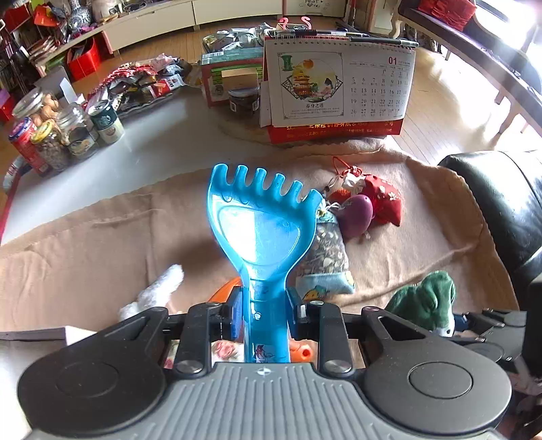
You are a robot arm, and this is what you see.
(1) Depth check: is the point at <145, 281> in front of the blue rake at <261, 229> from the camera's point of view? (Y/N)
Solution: N.
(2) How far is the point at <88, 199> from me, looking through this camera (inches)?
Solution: 15.8 in.
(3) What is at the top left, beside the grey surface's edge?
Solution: It is a group of jars or canisters.
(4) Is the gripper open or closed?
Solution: Closed on the tool's handle.
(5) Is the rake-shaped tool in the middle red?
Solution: No, the rake-shaped tool is blue.
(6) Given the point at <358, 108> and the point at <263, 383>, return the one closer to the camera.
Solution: The point at <263, 383>.
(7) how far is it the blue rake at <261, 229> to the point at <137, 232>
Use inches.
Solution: 11.4 in.
